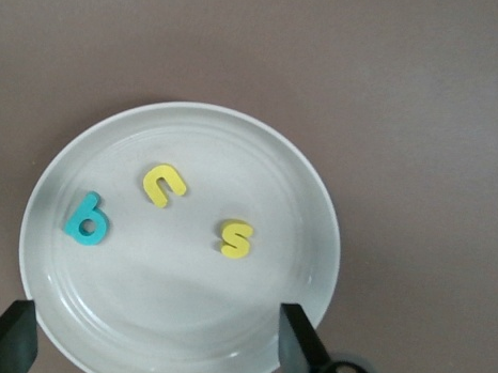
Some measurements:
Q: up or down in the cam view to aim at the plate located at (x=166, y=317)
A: Down
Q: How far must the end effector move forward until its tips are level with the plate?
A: 116 mm
